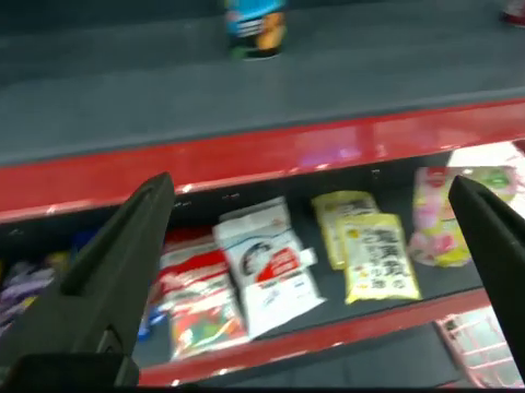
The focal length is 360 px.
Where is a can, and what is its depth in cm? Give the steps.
Location: (264, 45)
Edge pixels: (228, 29), (284, 29)
Apparent size = 284 - 228 = 56 px
Physical size ≈ 6.2 cm
Depth = focal length × physical size / apparent size = 360 × 6.2 / 56 = 39.9 cm
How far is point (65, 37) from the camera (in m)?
0.463
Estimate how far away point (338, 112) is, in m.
0.307
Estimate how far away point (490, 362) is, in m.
0.958
